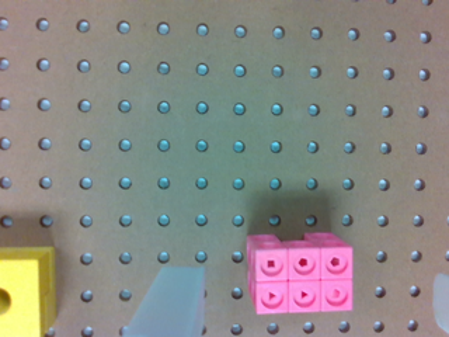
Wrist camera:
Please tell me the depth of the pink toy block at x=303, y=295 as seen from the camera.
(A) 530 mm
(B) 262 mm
(B) 262 mm
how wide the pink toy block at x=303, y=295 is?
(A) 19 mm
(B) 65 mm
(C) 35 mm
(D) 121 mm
(A) 19 mm
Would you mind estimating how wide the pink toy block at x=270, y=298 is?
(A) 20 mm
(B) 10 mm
(A) 20 mm
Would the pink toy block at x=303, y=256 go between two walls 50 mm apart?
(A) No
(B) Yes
(B) Yes
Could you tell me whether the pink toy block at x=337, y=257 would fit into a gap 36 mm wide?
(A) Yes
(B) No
(A) Yes
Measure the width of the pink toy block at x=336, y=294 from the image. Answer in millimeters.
19 mm.
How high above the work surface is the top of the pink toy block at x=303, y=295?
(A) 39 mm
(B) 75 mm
(A) 39 mm
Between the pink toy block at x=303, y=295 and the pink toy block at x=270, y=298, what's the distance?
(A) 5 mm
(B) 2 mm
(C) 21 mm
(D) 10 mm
(C) 21 mm
